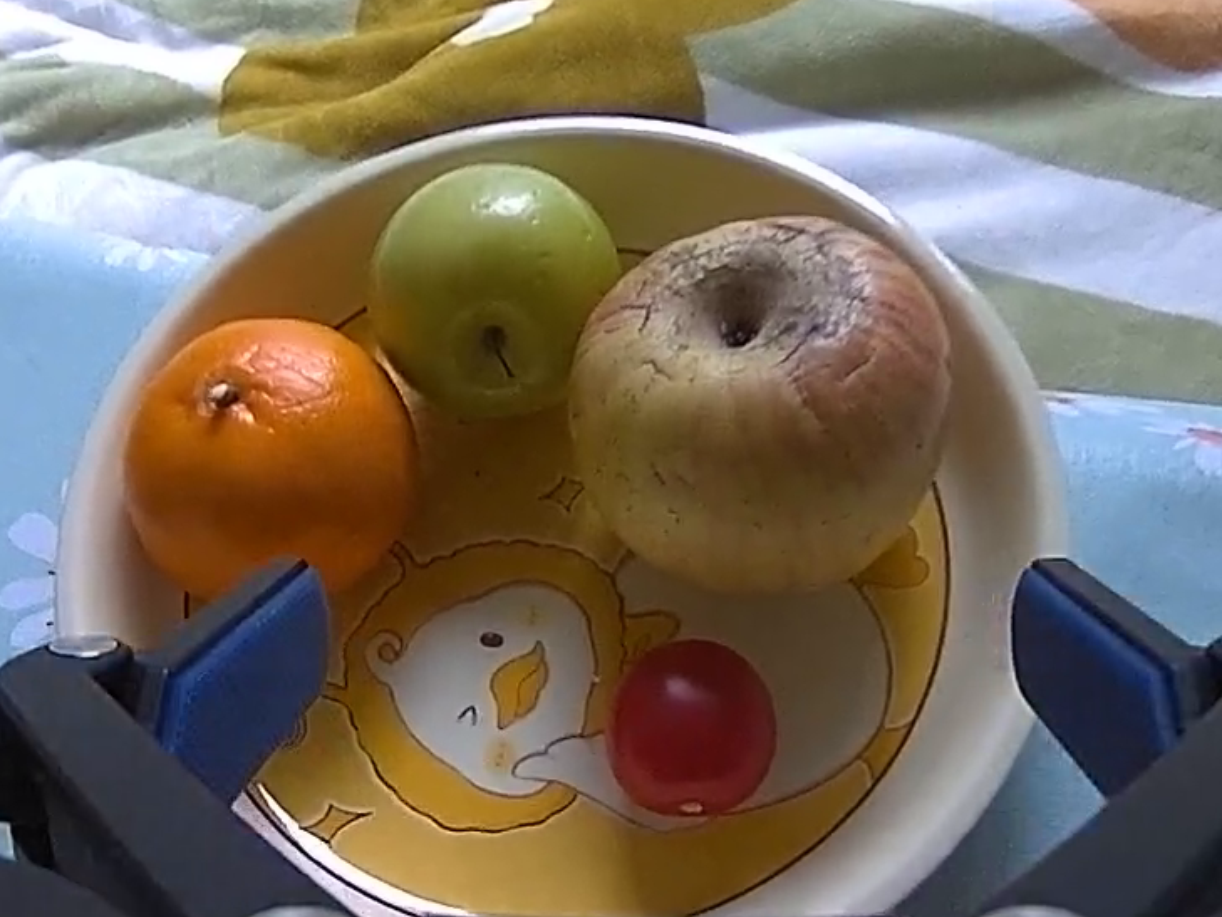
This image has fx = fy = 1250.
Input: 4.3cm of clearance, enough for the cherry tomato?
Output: Yep.
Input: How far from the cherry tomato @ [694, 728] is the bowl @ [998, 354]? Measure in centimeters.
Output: 9.8cm.
